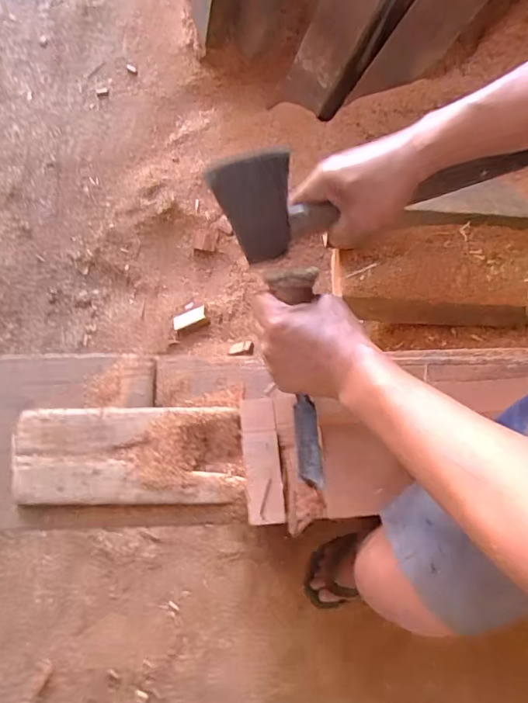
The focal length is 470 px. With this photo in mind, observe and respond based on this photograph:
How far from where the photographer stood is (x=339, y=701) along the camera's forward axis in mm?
1097

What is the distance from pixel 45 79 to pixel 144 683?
5.230ft

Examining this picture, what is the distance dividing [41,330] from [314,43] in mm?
957

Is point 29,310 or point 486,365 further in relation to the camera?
point 29,310

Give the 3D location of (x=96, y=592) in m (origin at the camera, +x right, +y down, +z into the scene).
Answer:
(-0.396, 0.570, 1.105)

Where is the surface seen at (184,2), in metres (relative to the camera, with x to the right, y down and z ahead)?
(-0.226, -0.992, 1.329)

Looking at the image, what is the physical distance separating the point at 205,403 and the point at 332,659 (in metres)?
0.919

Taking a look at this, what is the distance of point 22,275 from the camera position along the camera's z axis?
49.10 inches

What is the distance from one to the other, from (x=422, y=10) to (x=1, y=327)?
3.950 feet

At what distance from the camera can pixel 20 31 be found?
4.502 ft

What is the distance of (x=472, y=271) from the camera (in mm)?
779

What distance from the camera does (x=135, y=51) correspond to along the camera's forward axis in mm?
1336

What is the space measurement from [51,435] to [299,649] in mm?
907

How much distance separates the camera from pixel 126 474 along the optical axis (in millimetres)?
526

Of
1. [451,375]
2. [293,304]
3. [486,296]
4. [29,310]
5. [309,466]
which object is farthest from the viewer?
[29,310]

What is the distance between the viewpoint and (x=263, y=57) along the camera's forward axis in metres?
1.186

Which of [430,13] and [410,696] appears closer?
[430,13]

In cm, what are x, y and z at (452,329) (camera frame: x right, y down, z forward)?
(34.6, -4.1, 85.8)

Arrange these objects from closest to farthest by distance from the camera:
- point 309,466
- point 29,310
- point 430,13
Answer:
point 309,466, point 430,13, point 29,310

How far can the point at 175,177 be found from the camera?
4.125ft

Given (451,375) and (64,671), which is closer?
(451,375)

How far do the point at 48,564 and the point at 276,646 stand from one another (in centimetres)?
57.9

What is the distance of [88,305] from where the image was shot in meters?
1.265
